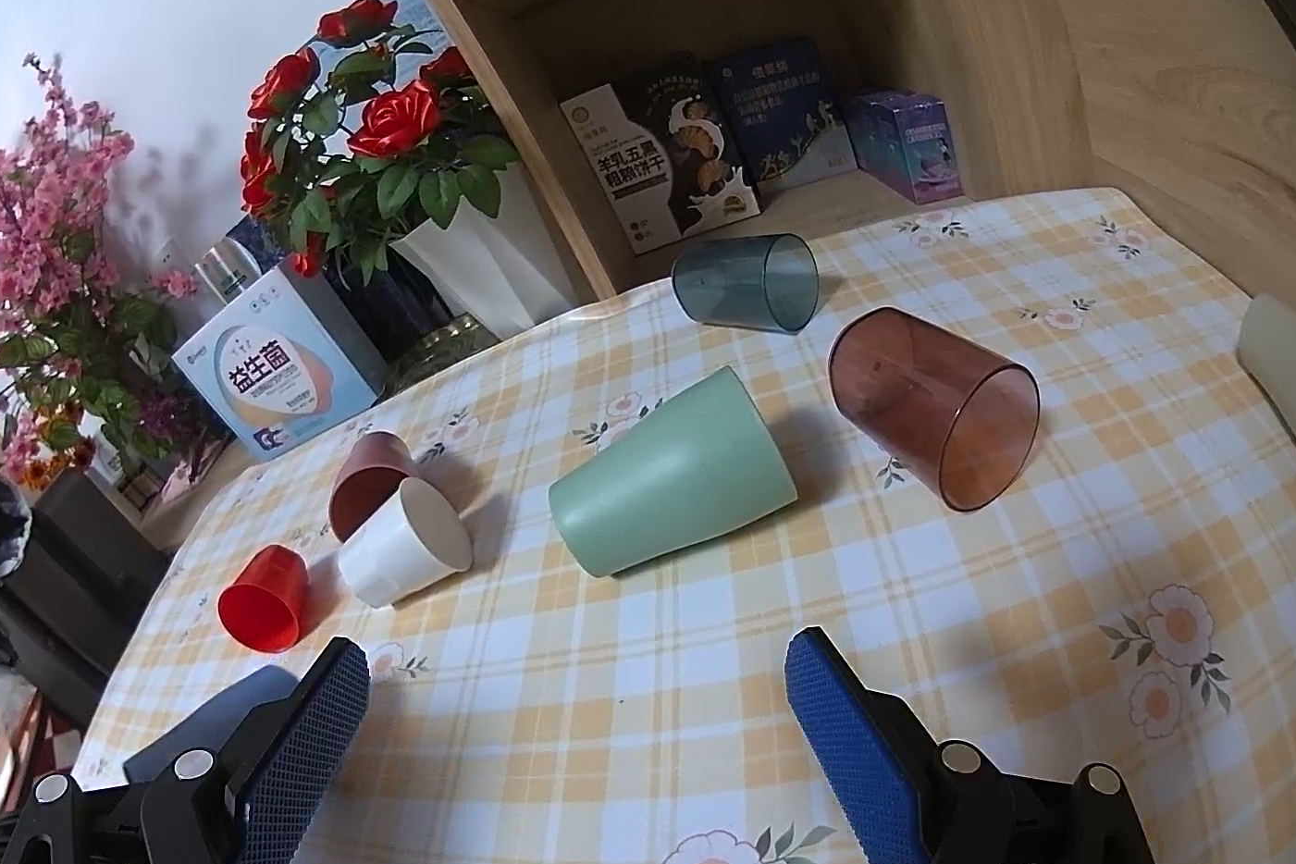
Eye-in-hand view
true width of the white cup located at (413, 540) (mm): 55
the green cup located at (697, 469) physical width (mm): 61
farther of the brown cup located at (943, 402) and the green cup located at (697, 469): green cup
real-world larger the white cup located at (413, 540)/the green cup located at (697, 469): green cup
